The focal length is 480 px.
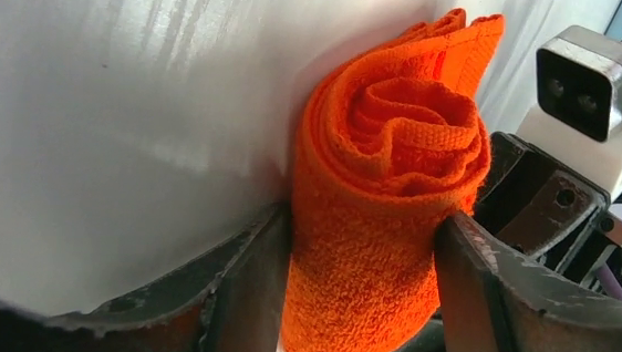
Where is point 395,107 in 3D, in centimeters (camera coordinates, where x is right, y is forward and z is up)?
(2.4, 13.2, 1.9)

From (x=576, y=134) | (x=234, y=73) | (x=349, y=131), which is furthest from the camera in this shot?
(x=576, y=134)

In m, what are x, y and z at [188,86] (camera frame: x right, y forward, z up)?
(-0.025, 0.100, 0.018)

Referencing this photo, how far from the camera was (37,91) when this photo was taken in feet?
0.26

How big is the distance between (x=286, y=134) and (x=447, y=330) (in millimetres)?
66

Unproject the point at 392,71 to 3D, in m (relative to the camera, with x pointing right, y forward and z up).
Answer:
(0.024, 0.140, 0.031)

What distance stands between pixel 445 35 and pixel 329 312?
0.301 feet

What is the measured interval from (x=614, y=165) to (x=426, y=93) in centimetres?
11.9

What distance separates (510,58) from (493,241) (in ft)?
0.66

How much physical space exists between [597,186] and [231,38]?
0.18 m

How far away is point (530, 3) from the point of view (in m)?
0.25

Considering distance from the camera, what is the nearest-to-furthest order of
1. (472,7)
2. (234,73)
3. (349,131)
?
(234,73) → (349,131) → (472,7)

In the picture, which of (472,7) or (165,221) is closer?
(165,221)

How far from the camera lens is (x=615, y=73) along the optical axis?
0.18m

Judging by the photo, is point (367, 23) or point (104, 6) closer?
point (104, 6)

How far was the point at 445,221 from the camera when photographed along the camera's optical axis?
12.4cm

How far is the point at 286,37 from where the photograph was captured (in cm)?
11.4

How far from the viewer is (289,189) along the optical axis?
0.485ft

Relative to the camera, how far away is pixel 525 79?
12.30 inches

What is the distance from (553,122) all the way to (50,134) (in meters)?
0.21

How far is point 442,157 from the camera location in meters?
0.13

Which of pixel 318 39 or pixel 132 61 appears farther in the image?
pixel 318 39

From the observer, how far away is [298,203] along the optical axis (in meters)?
0.13
